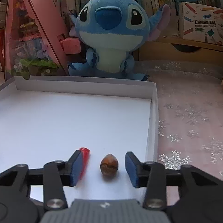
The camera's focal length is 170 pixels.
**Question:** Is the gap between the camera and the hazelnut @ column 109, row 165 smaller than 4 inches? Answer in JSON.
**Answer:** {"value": false}

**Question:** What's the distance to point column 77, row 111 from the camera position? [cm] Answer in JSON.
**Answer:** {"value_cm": 27.0}

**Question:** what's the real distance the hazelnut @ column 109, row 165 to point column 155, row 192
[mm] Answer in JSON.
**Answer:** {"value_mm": 108}

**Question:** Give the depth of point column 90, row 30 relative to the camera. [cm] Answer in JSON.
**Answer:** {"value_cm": 29.0}

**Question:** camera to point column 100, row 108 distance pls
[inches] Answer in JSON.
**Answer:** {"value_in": 10.8}

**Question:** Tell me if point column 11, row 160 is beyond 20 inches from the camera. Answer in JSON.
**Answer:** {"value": false}

